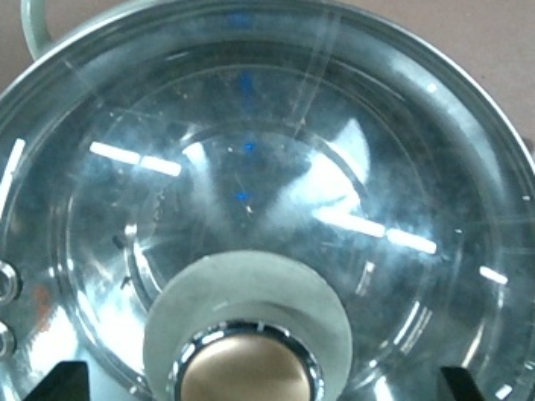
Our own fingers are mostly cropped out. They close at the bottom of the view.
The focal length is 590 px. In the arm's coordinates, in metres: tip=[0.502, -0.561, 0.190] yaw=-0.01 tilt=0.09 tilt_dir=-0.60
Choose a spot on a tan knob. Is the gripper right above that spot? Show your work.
Tan knob: pixel (246, 388)
Where the gripper would land: (264, 397)
Gap right in the image: about -0.005 m
Gap up in the image: about 0.004 m
Image right, in the arm's axes = (cos(yaw), sin(yaw)) = (cos(-0.01), sin(-0.01)) = (1.000, -0.010)
Image up, in the arm's axes = (-sin(yaw), cos(yaw)) = (0.010, 1.000)
Move = gap right * image right + gap up * image up = -0.005 * (1.000, -0.010) + 0.004 * (0.010, 1.000) = (-0.005, 0.004) m
Goal = tip + move = (0.502, -0.561) + (-0.005, 0.004) = (0.497, -0.557) m
Length of the move = sqrt((-0.005)^2 + 0.004^2) = 0.006 m
Lined up (within 0.02 m)? 0.006 < 0.02, so yes
